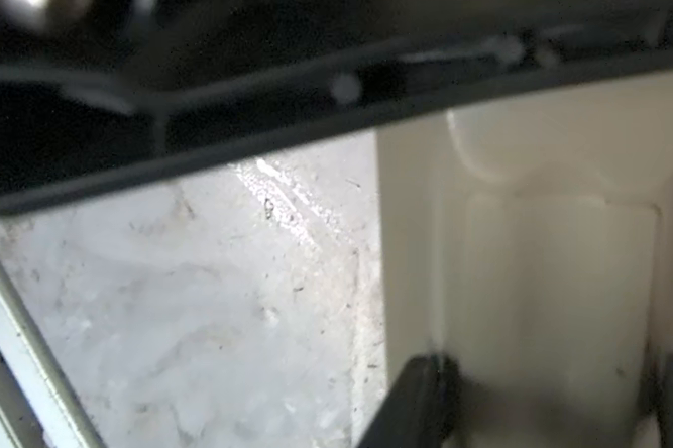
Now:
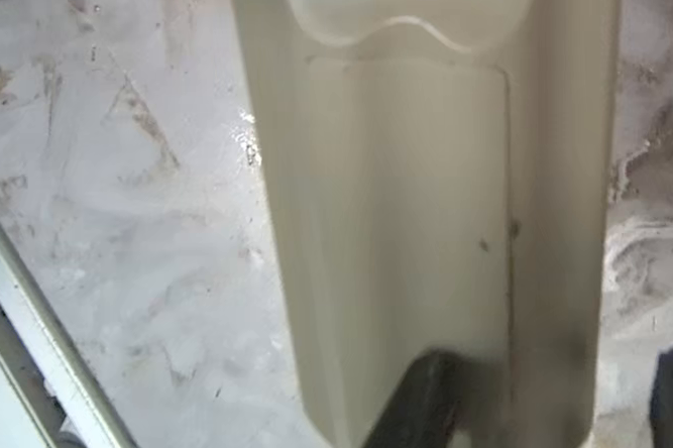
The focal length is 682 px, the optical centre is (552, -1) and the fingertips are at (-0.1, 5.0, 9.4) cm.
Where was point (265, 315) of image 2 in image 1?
[279, 376]
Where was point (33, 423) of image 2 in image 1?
out of view
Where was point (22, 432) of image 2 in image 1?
out of view
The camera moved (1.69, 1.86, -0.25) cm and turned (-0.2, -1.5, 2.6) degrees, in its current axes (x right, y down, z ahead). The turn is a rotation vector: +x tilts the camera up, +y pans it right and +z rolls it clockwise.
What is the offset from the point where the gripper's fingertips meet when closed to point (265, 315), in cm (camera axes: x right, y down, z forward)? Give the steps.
In image 1: (279, 376)
Lens distortion: small
Corrected for the turn = (279, 376) rotated by (0.2, 1.5, -2.6) degrees = (317, 381)
Parallax in y = 381 − 315 = 66 px
Pixels from centre = 381 − (-1) = 382 px
Depth = (focal length × move down − pixels from centre × move ahead) ÷ parallax = (682 × 1.86 − 382 × (-0.25)) ÷ 66 = (1268.52 − (-95.5)) ÷ 66 = 1364.02 ÷ 66 = 20.7 cm
Right of the camera ≈ -8.7 cm
Down from the camera ≈ 9.0 cm
From the fingertips = (right, down, depth) − fingertips = (-8.7, 9.0, 20.7) − (-0.1, 5.0, 9.4) = (-8.6, 4.0, 11.3) cm
Would the fingertips close on that exact spot? no
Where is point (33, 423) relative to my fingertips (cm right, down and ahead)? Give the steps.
In image 1: out of view, so can't triangulate
Depth ≈ 22.0 cm
Right of the camera ≈ -16.8 cm
Down from the camera ≈ 12.8 cm
From the fingertips = (right, down, depth) − fingertips = (-16.8, 12.8, 22.0) − (-0.1, 5.0, 9.4) = (-16.7, 7.8, 12.6) cm
Would the fingertips close on that exact spot? no
